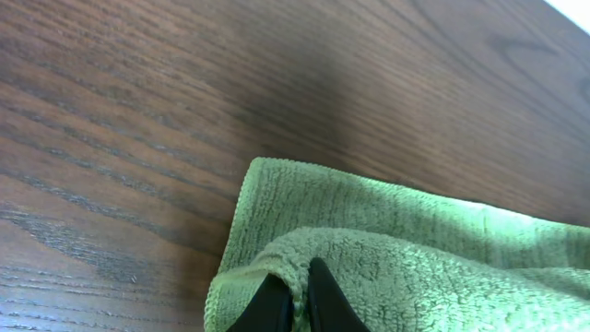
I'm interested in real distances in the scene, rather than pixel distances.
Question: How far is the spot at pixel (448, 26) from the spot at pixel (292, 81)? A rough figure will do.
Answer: Around 0.16 meters

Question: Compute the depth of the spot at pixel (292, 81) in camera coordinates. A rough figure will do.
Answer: Around 0.17 meters

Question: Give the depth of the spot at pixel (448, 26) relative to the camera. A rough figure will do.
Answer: Around 0.25 meters

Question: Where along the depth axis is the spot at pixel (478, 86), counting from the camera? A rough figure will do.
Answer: Around 0.25 meters

